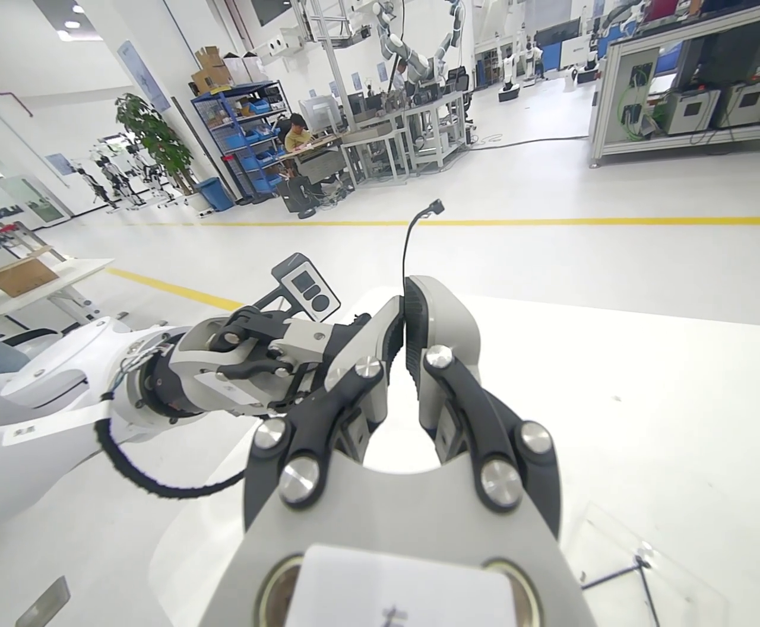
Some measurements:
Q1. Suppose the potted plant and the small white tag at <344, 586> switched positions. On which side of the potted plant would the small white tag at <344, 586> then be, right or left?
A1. left

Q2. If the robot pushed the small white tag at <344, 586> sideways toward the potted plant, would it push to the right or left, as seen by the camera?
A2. left

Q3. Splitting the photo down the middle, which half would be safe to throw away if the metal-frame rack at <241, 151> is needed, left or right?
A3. right

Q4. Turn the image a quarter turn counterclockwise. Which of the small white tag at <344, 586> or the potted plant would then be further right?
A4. the small white tag

